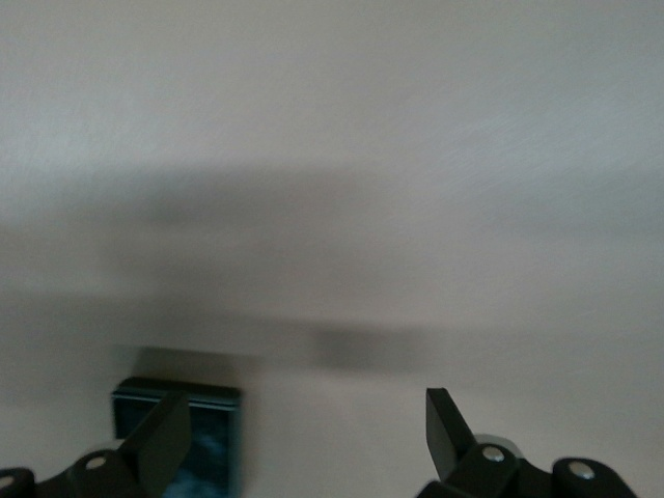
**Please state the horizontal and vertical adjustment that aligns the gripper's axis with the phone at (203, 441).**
Shift 6.1 cm left and 5.2 cm down.

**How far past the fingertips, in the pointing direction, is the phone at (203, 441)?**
Approximately 5.2 cm.

